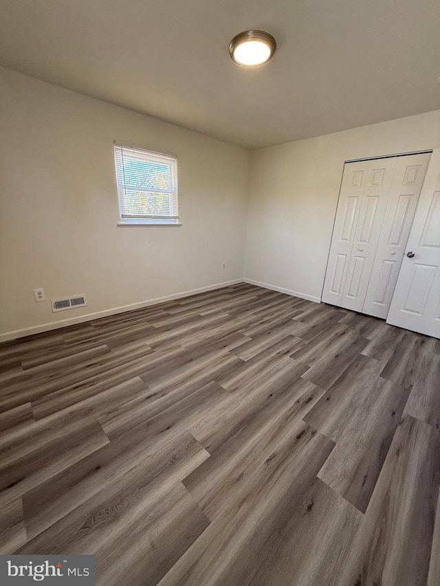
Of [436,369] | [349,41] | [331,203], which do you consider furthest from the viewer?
[331,203]

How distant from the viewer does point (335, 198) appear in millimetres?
3418

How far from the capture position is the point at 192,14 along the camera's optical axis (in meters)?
1.40

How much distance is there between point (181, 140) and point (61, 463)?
3.76 metres

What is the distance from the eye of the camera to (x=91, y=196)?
2.65 metres

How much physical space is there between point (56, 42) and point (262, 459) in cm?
319

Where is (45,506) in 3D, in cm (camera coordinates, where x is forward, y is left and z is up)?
(107, 82, -101)

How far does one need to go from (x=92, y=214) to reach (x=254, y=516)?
121 inches

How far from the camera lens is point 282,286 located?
4.35 meters

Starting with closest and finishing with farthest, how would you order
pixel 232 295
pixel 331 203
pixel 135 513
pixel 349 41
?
pixel 135 513 < pixel 349 41 < pixel 331 203 < pixel 232 295

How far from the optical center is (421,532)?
3.39 ft

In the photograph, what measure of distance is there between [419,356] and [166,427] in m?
2.62

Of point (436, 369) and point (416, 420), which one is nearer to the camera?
point (416, 420)

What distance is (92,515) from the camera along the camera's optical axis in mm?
1041

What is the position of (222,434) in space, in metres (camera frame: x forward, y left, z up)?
(1.46, -0.02, -0.91)

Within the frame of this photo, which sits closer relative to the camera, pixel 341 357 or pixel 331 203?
pixel 341 357

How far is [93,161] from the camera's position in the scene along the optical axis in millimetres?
2596

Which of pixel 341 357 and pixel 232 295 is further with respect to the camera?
pixel 232 295

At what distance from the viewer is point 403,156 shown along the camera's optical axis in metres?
2.77

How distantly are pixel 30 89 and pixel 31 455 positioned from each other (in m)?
3.05

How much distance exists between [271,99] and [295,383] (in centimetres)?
283

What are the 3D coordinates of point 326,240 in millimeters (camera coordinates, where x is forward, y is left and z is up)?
(3609, -1706, 845)

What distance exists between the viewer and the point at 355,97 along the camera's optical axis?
226cm
